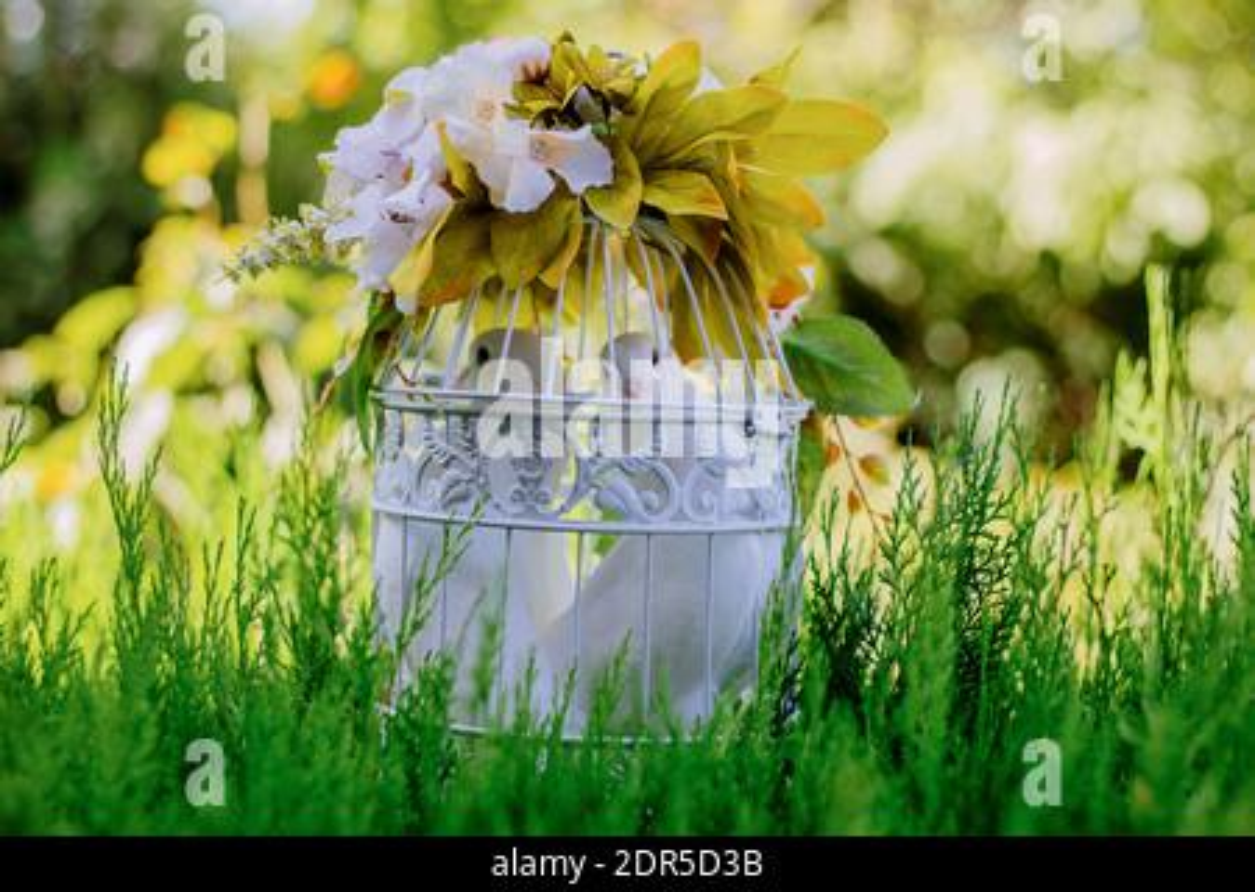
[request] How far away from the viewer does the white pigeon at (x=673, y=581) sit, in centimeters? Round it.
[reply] The depth is 134cm.
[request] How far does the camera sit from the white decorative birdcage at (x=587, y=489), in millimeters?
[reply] The white decorative birdcage at (x=587, y=489) sits about 1310mm away.
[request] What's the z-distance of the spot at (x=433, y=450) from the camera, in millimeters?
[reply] 1346mm or so.
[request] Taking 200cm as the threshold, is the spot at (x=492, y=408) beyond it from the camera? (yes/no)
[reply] No
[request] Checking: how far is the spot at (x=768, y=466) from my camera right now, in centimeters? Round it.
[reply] Maybe 137cm.
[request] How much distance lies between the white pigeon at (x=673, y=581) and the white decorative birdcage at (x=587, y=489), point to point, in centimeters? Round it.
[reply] Around 7cm, point to point.
